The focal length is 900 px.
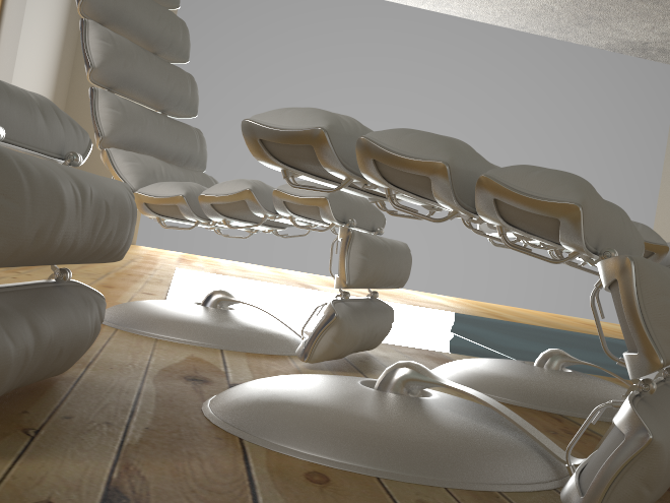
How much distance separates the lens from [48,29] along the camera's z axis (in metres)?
6.09

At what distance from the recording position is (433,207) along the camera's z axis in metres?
1.47

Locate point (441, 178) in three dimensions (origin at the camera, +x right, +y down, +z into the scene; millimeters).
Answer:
(123, -85, 1034)

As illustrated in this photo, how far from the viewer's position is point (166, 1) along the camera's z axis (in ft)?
8.25

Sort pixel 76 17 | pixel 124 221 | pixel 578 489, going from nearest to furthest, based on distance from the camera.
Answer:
pixel 578 489
pixel 124 221
pixel 76 17

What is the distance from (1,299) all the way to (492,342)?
8.47 ft

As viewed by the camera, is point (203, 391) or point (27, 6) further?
point (27, 6)

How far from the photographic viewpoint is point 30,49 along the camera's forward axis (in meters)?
5.65

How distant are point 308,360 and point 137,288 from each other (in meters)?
1.49

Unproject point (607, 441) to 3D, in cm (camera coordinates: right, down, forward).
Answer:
(30, 21, 97)

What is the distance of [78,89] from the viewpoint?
291 inches

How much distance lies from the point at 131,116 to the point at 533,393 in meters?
1.09

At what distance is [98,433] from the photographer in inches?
41.4

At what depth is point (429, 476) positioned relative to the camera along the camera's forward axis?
3.51 feet

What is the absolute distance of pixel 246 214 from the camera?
2.01m

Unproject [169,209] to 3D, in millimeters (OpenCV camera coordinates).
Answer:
(-363, -92, 1985)

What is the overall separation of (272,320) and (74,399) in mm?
1020

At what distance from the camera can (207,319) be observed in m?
2.04

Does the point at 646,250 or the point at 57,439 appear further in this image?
the point at 646,250

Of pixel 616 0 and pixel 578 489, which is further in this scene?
pixel 616 0

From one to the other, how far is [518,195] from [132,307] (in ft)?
4.31

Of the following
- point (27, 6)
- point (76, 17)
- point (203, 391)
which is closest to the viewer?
point (203, 391)

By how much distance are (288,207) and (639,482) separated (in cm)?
113
